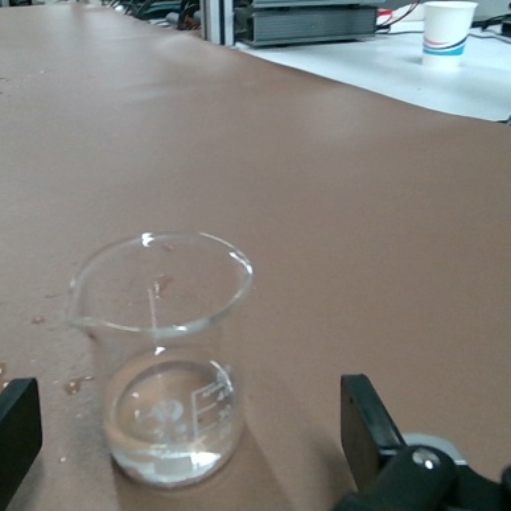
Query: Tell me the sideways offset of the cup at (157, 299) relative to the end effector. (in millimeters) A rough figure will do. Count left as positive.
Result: 20
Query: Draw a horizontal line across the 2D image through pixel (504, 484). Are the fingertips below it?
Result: no
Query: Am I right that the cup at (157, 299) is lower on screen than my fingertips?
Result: no
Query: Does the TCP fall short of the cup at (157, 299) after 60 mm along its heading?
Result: yes
